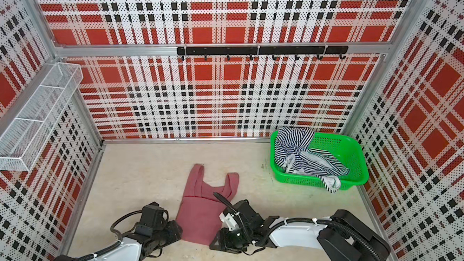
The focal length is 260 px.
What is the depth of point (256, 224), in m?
0.742
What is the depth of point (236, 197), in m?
1.033
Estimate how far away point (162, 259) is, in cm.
87.9
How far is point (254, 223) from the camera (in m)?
0.739
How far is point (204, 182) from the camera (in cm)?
107.9
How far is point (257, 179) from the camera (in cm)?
109.0
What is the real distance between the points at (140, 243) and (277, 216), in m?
0.362
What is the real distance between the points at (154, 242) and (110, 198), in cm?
41.7
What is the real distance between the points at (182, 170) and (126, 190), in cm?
25.0
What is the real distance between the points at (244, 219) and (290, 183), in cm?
40.5
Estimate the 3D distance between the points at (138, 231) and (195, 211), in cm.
29.7
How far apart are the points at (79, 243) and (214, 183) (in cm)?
55.0
